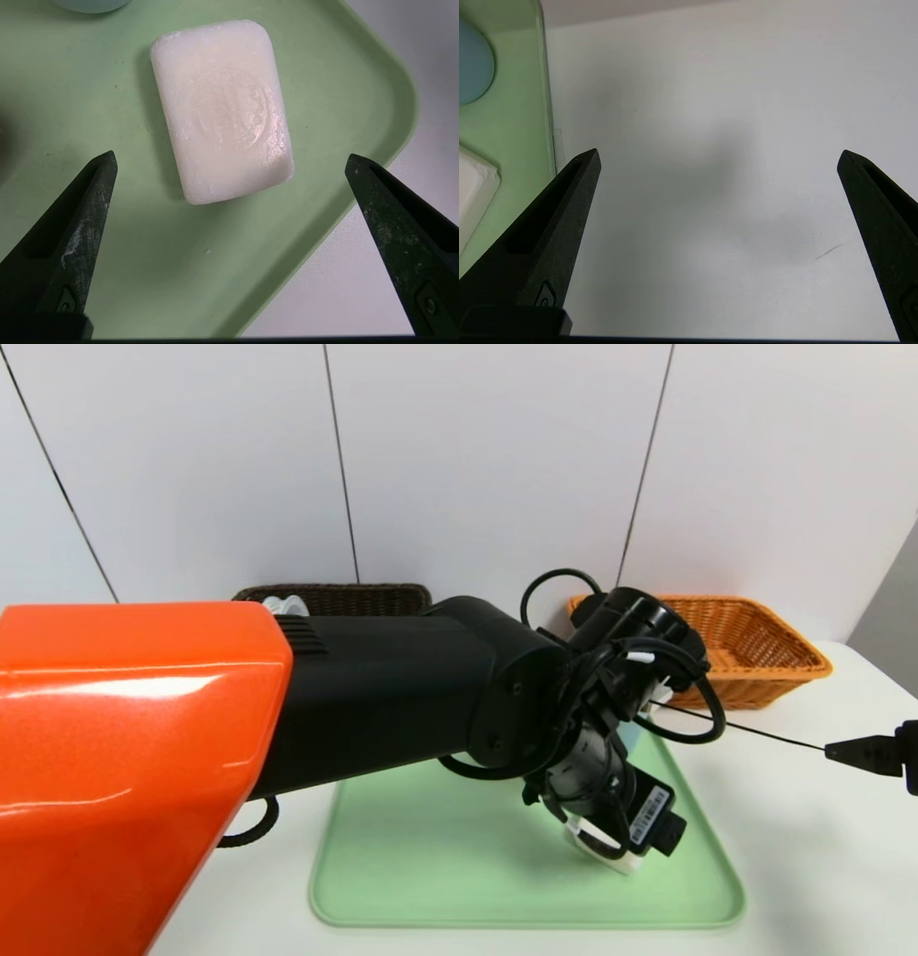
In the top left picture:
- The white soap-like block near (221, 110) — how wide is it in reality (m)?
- 0.059 metres.
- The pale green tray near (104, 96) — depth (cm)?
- 17.0 centimetres.
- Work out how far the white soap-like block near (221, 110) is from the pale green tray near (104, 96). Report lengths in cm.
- 6.8 centimetres.
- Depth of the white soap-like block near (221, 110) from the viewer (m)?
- 0.150 metres.
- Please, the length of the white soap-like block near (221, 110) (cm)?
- 8.4 centimetres.
